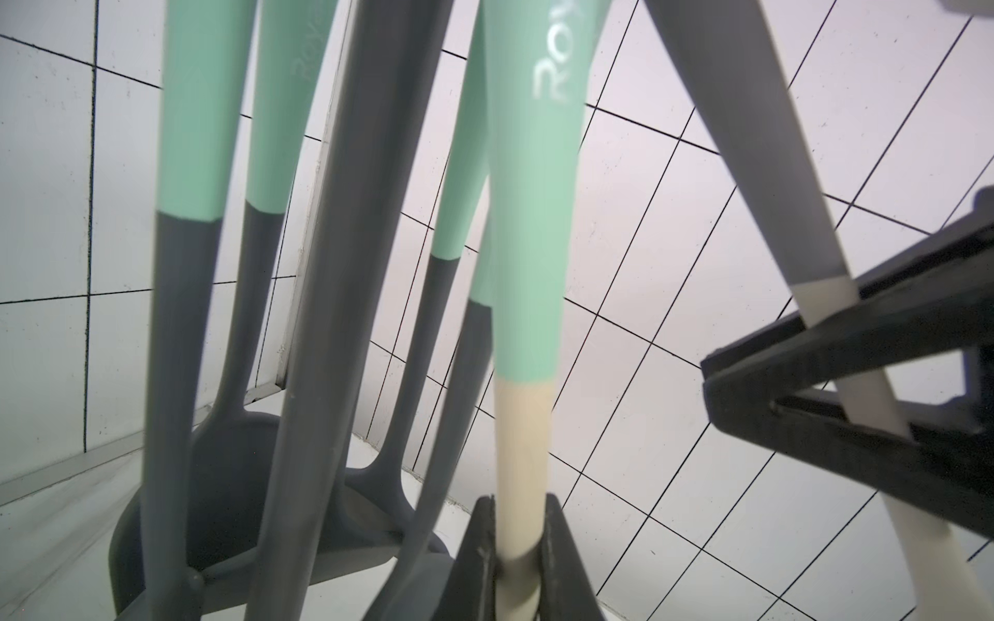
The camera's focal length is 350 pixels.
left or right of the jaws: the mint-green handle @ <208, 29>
Left.
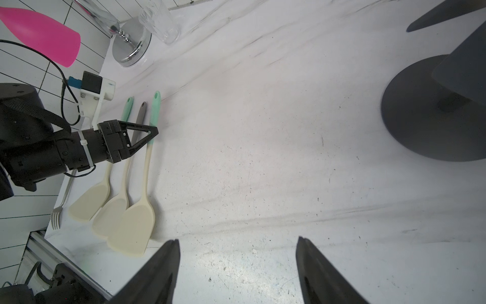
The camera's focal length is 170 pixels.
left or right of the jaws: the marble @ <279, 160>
Right.
